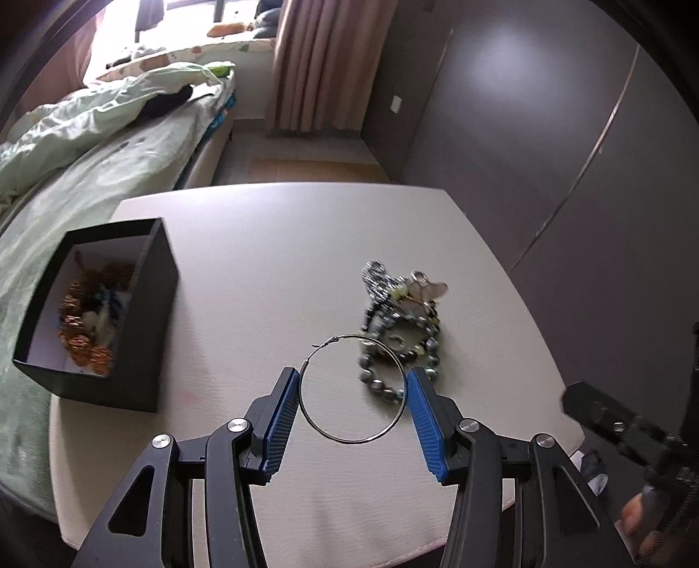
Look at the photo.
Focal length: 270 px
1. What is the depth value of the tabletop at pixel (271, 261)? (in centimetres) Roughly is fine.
Roughly 21 centimetres.
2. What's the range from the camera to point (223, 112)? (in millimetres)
Roughly 819 millimetres.
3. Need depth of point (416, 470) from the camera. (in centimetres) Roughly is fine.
Roughly 14 centimetres.
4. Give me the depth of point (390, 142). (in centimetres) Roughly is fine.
Roughly 119 centimetres.
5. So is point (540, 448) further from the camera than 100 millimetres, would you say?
No.
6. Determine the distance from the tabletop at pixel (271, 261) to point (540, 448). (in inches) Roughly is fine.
Roughly 8 inches.
